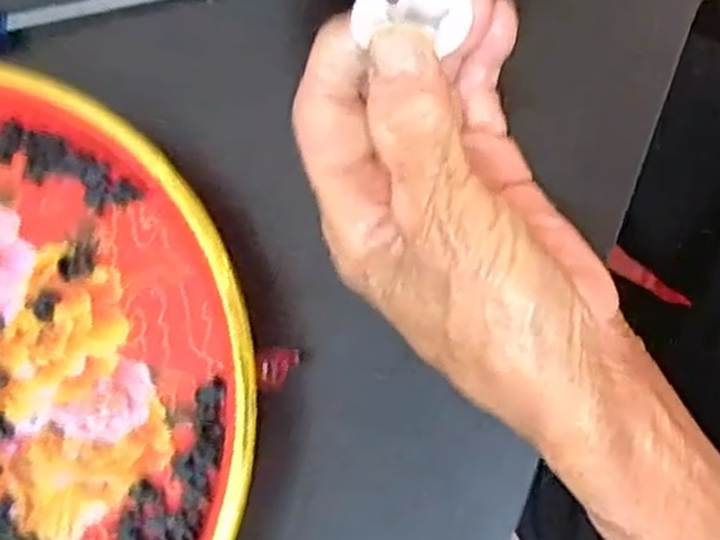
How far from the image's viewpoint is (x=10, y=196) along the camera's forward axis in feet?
0.941

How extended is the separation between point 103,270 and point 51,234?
23 mm

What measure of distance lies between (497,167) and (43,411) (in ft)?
0.548

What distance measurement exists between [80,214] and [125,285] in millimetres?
30

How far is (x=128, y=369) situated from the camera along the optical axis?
0.896 ft

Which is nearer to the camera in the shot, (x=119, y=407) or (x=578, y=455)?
(x=578, y=455)

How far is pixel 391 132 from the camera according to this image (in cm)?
19.7

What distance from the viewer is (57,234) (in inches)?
11.12

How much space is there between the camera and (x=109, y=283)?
277mm

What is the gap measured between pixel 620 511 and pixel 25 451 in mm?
188

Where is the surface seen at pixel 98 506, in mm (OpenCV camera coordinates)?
(-80, 73, 271)

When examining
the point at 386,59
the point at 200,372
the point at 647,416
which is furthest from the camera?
the point at 200,372

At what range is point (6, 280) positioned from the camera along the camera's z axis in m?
0.284

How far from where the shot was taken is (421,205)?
196 millimetres

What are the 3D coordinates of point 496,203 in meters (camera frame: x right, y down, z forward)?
(0.035, -0.017, 0.195)

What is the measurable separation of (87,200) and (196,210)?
5.2cm

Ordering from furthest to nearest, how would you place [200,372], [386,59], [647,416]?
[200,372] → [647,416] → [386,59]

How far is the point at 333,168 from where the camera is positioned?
226 millimetres

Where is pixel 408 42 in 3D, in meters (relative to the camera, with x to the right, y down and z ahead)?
(0.013, -0.059, 0.196)

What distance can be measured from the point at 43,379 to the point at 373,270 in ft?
0.412

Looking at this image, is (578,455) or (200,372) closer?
(578,455)

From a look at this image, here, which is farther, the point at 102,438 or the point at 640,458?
the point at 102,438

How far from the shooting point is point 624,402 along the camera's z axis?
0.695 feet
